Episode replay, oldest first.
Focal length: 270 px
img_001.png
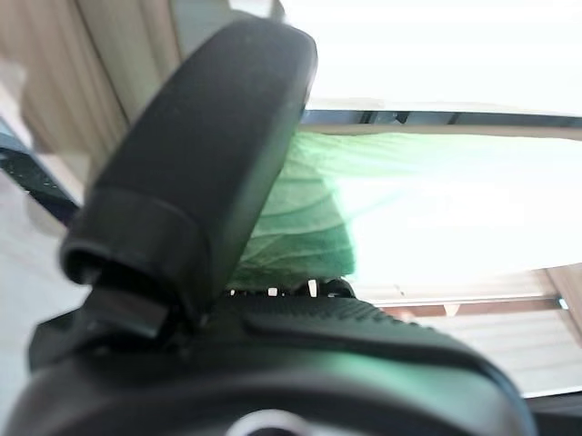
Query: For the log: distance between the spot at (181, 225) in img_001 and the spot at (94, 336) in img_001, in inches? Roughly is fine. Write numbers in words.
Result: one inch
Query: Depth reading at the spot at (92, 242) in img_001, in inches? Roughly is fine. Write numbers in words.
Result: two inches
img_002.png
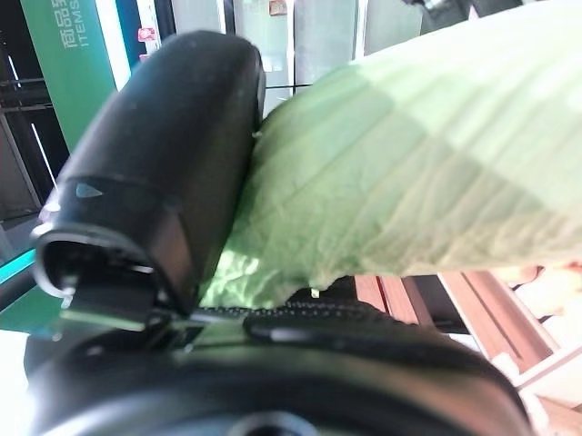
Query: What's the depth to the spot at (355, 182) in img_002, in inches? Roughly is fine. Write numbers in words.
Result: three inches
